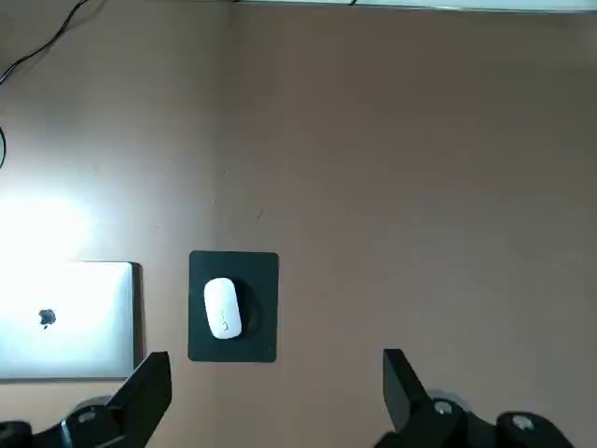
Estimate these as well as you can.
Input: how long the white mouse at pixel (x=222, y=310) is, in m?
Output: 0.109 meters
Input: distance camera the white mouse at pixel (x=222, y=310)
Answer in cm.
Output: 63.7 centimeters
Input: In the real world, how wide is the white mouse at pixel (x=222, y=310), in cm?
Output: 5.6 centimeters
